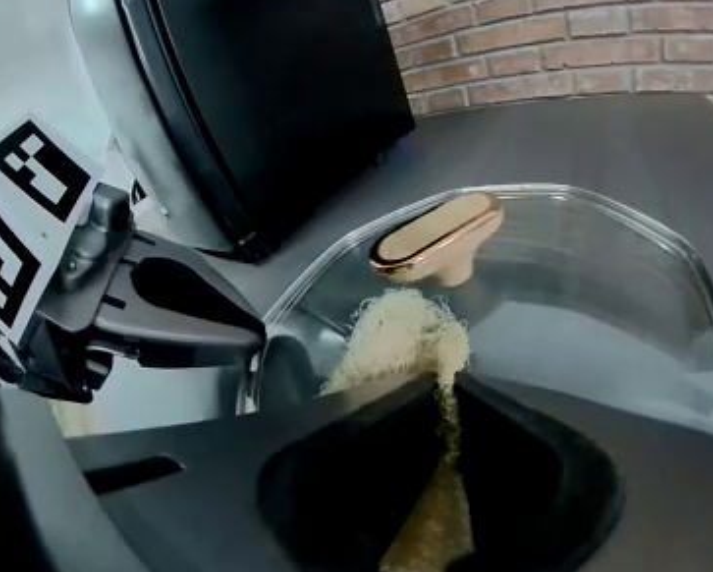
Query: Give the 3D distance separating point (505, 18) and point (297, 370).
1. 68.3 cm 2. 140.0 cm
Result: 1.
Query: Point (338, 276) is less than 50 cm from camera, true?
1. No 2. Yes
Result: 2.
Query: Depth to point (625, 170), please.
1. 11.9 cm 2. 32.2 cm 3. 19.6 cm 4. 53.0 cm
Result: 3.
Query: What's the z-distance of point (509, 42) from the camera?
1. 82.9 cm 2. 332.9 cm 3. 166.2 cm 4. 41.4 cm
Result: 4.
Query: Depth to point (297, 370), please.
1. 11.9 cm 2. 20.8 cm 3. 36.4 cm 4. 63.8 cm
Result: 2.
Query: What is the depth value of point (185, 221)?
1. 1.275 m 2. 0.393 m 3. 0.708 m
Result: 2.
